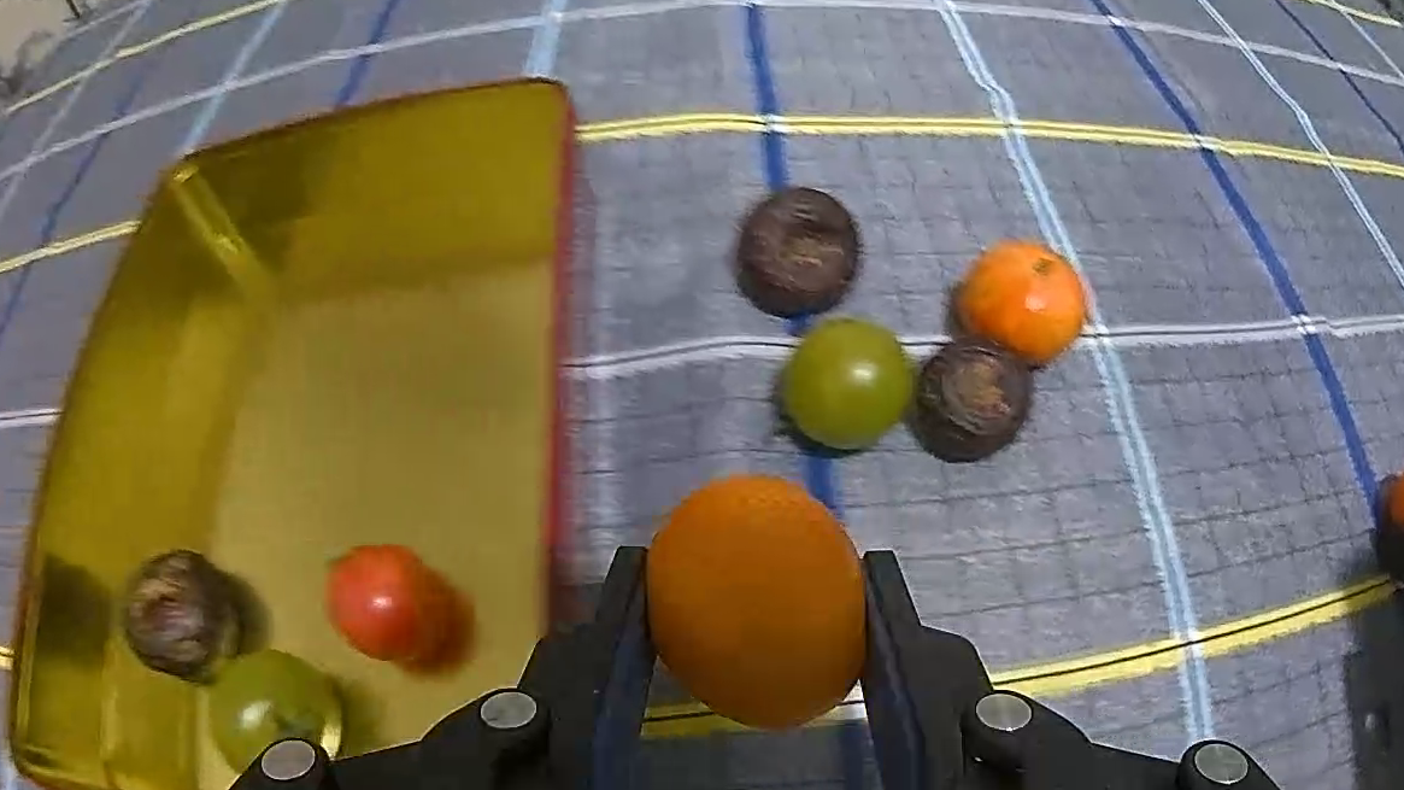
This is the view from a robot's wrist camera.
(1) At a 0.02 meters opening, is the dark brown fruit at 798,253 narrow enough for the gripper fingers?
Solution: nope
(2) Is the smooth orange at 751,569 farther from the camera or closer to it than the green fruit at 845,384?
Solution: closer
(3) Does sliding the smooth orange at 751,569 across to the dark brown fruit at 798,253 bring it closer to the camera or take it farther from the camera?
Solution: farther
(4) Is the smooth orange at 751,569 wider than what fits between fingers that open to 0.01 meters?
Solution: yep
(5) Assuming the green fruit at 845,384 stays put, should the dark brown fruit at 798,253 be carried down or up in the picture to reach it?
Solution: down
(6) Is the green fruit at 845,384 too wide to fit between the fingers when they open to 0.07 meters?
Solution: nope
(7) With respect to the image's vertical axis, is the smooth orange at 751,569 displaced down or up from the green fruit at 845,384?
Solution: down
